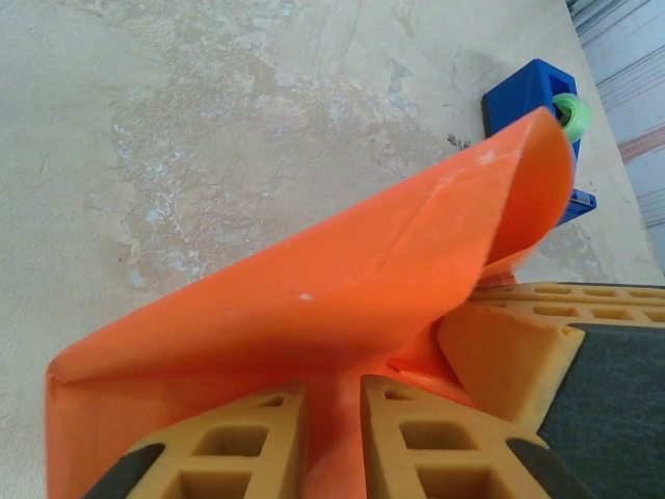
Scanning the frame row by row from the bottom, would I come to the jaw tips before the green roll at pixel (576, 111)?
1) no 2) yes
2) yes
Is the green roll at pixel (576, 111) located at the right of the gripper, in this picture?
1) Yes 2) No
1) Yes
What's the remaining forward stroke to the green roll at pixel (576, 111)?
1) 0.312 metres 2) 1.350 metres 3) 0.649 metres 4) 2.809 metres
1) 0.312 metres
